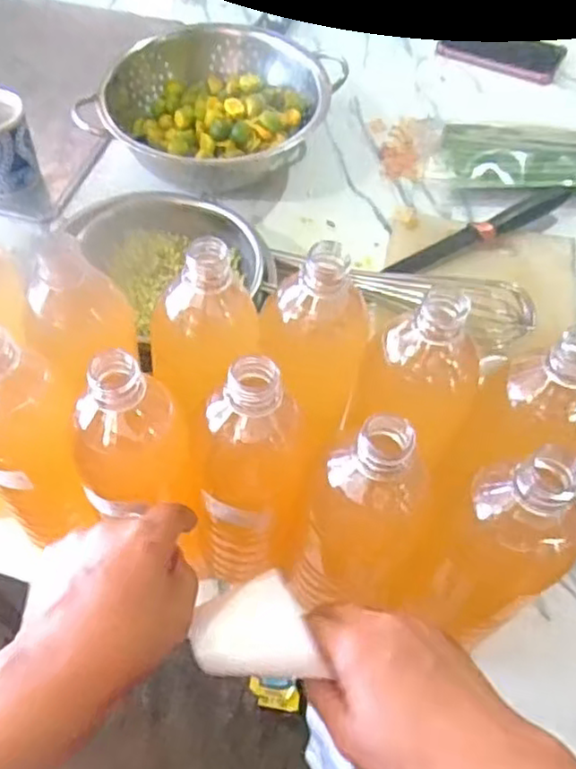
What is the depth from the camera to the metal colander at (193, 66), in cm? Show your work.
Edge pixels: (72, 109), (328, 109)
True span across the line of sight ≈ 31.9 cm
Span in the image = 328 - 72 = 256 px
Focal length ≈ 680 px
Depth = focal length · true span / span in the image = 680 · 31.9 / 256 = 84.7 cm
